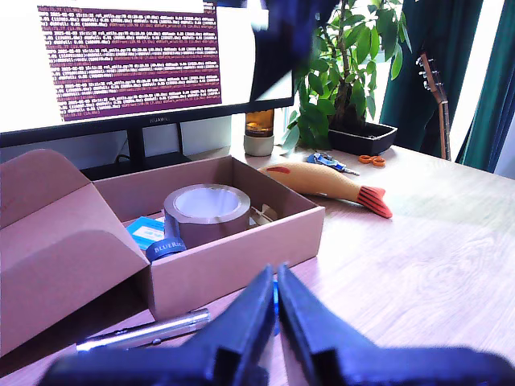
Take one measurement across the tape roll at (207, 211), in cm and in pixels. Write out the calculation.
Real size ~ 10.0 cm
Edges: (165, 217), (249, 214)
Size in pixels = sqrt((249 - 165)**2 + (217 - 214)**2) = 84 px
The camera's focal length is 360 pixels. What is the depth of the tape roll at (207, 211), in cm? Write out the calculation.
Distance from the camera = focal length * real size / size in pixels = 360 * 10.0 / 84 = 42.9 cm
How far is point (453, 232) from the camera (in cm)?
51.0
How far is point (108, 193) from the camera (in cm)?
46.7
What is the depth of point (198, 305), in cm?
35.1
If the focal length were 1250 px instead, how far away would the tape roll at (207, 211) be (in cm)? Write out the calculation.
Distance from the camera = focal length * real size / size in pixels = 1250 * 10.0 / 84 = 148.8 cm
